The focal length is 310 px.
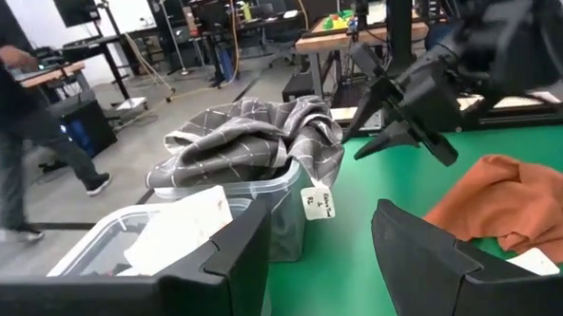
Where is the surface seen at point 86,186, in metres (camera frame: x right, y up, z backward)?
(-1.587, -0.233, -2.536)

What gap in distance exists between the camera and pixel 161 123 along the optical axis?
147.78 inches

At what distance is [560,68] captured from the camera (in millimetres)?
257

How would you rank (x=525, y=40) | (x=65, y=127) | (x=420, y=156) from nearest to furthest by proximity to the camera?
1. (x=525, y=40)
2. (x=420, y=156)
3. (x=65, y=127)

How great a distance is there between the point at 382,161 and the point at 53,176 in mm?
3424

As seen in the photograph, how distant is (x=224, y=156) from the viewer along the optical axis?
0.351 m

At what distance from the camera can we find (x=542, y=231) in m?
0.352

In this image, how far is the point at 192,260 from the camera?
65 mm

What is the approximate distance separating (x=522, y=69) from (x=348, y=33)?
1793 mm

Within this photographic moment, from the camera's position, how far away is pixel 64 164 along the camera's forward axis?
3247mm

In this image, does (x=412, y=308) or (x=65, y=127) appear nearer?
(x=412, y=308)

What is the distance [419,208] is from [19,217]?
2612 millimetres

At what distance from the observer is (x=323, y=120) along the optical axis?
425 millimetres

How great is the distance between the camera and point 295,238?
42.0cm

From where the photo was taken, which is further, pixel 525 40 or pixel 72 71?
pixel 72 71

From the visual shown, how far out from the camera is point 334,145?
1.321 ft

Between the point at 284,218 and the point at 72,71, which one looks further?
the point at 72,71

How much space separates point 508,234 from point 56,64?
420.3cm

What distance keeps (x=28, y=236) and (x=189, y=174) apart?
250.0cm

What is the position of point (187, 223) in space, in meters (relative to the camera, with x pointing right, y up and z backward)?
(-0.098, -0.069, -0.325)

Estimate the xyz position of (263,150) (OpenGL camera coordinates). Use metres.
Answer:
(-0.021, 0.009, -0.377)

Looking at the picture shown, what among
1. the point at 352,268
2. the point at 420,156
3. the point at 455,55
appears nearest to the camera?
the point at 455,55

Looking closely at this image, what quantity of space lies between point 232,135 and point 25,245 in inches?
98.76
